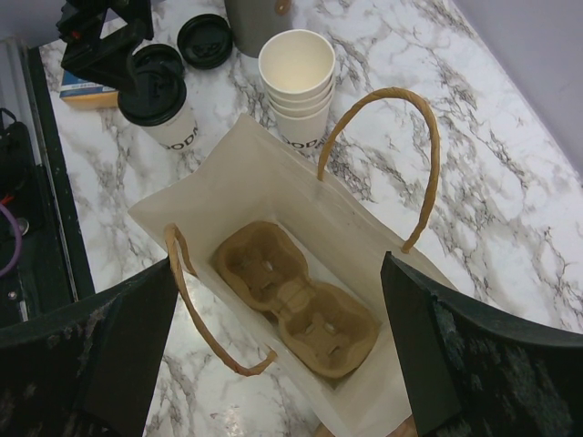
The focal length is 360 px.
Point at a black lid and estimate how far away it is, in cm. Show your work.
Location: (205, 36)
Edge pixels: (181, 54), (230, 29)
Size in the image = √((230 - 181)² + (54 - 29)²) = 55 px
Actual size ≈ 9.2 cm
Distance from the camera = focal length × actual size / size in the image = 360 × 9.2 / 55 = 60.2 cm
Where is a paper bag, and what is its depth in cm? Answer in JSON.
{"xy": [251, 179], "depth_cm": 35.1}
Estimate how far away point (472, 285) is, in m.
0.478
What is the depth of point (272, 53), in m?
0.423
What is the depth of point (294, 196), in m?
0.327
